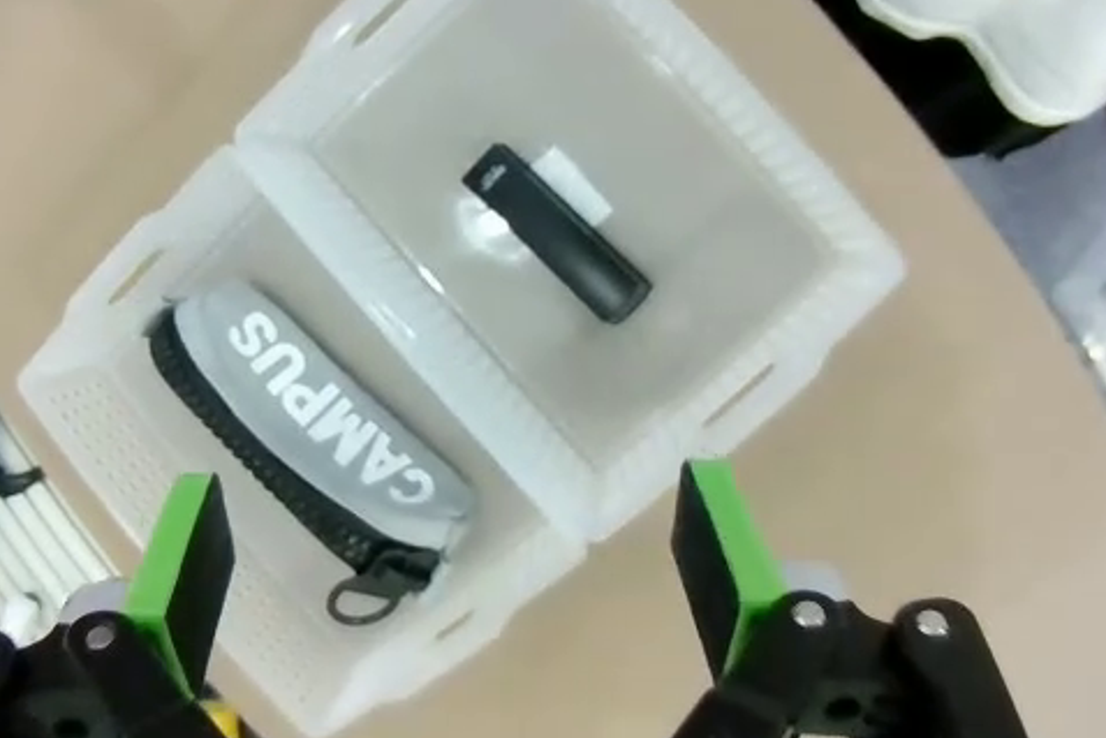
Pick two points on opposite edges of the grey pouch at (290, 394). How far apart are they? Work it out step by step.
Actual size ≈ 20.4 cm
Endpoints: (215, 288), (425, 587)
Apparent size = √((425 - 215)² + (587 - 288)²) = 365 px
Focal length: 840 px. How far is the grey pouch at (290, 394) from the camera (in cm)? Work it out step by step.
Distance = focal length × actual size / apparent size = 840 × 20.4 / 365 = 46.9 cm
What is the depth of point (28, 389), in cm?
46.2
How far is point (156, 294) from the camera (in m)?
0.502
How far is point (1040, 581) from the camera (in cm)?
41.9
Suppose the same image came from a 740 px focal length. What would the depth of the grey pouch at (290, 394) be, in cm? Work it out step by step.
Distance = focal length × actual size / apparent size = 740 × 20.4 / 365 = 41.4 cm
